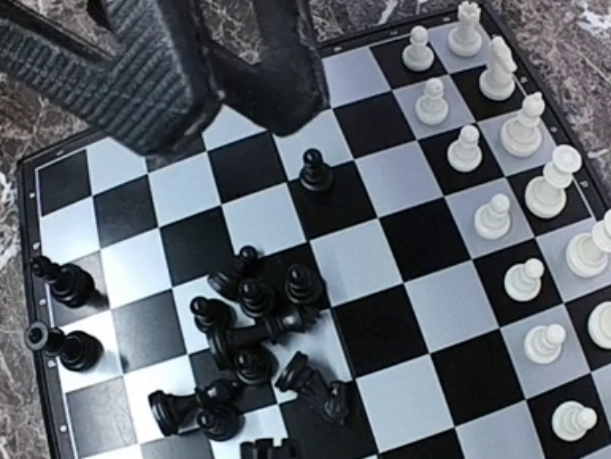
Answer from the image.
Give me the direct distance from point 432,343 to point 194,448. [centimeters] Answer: The distance is about 10.7 centimeters.
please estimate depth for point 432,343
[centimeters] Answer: It's 21.4 centimeters away.
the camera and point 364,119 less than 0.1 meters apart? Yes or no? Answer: no
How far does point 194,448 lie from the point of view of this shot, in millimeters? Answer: I'd say 208 millimeters.
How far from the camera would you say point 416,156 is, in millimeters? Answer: 248 millimeters from the camera.
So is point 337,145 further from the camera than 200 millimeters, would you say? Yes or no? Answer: yes
